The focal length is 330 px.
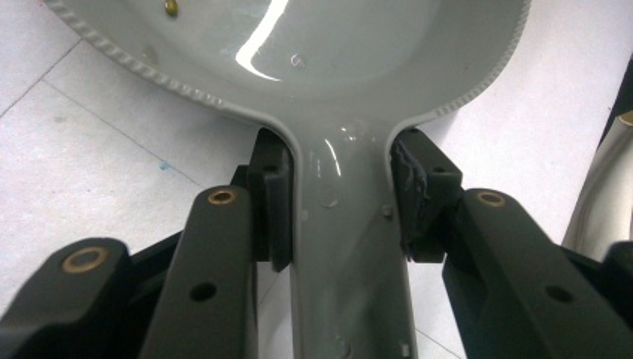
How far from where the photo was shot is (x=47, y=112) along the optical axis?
9.5cm

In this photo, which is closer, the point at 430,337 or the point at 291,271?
the point at 291,271

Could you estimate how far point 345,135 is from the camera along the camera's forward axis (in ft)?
0.306

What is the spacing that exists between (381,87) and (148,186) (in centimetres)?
8.4

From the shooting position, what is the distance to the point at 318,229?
8.5cm

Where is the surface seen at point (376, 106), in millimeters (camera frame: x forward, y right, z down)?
(105, 20, -24)

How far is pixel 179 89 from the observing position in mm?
76

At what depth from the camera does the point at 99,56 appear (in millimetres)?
101

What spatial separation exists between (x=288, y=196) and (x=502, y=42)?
0.086m

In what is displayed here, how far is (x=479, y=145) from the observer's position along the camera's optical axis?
0.140 meters

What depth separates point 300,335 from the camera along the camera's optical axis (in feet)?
0.258

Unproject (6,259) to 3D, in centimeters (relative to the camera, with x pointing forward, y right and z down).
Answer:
(8.7, -8.4, 2.2)

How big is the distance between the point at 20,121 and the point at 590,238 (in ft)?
1.078

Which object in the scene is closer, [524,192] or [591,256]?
[524,192]

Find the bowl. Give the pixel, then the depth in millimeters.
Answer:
[350, 60], 116 millimeters

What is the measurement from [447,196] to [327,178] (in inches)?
1.21

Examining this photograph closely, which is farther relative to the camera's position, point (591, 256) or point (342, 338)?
point (591, 256)

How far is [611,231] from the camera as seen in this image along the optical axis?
23.5 centimetres
